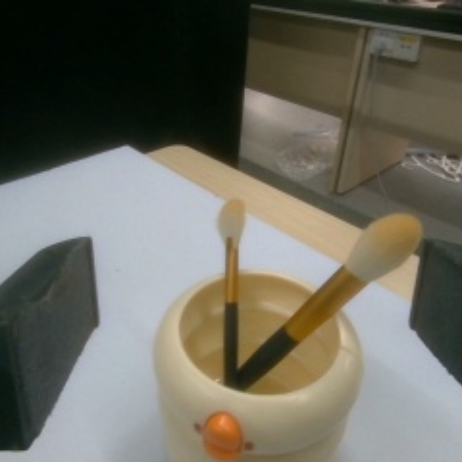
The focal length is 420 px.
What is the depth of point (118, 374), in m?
0.296
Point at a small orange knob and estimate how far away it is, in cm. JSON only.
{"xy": [222, 437], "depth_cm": 16.8}
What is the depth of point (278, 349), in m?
0.214
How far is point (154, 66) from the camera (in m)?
0.972
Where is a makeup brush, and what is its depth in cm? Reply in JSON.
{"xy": [389, 239], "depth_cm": 18.5}
